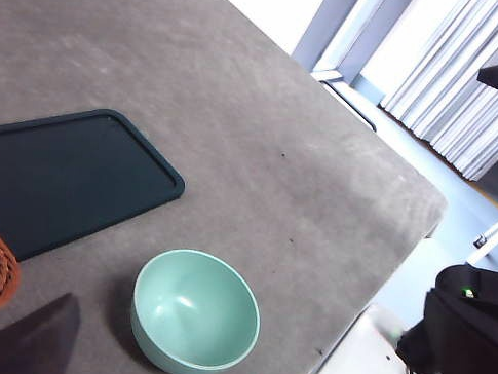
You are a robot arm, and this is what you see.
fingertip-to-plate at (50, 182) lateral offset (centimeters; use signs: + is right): -21.6
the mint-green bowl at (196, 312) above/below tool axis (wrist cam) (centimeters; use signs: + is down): 20.5
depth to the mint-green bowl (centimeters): 46.5
